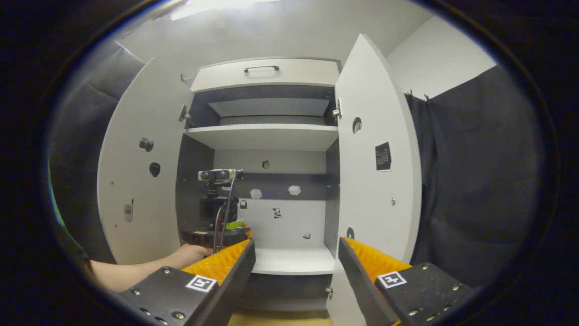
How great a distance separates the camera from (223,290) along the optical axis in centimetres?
5.9

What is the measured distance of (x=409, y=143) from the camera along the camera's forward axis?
150 mm

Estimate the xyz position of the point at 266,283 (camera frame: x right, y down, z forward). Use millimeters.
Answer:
(-104, 563, 497)

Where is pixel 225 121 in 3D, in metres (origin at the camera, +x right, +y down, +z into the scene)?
(-0.321, -0.243, 0.758)

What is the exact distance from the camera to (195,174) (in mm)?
550

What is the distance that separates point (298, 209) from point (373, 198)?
504mm

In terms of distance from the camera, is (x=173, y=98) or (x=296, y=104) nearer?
(x=173, y=98)

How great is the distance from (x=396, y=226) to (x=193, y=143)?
2.060ft

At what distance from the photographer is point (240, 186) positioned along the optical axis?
2.365ft

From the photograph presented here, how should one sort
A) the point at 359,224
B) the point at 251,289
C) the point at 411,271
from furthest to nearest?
the point at 251,289, the point at 359,224, the point at 411,271

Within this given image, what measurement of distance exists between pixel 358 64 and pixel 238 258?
15.82 inches

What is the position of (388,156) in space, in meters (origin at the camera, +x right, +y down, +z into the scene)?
(0.135, -0.013, 0.195)

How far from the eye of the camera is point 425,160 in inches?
31.90

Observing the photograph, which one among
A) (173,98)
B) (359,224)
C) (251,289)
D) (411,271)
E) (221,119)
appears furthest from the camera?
(221,119)

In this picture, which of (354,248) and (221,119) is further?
(221,119)

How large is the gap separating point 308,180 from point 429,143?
94.5 cm

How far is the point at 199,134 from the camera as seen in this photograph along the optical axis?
0.49 m

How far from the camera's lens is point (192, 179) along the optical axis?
0.53 metres

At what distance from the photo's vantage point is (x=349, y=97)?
1.124 ft

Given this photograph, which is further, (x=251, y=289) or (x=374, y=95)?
(x=251, y=289)

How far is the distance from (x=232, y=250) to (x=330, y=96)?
0.58m

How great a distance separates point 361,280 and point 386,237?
0.447ft

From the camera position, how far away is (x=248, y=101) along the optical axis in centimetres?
60.3
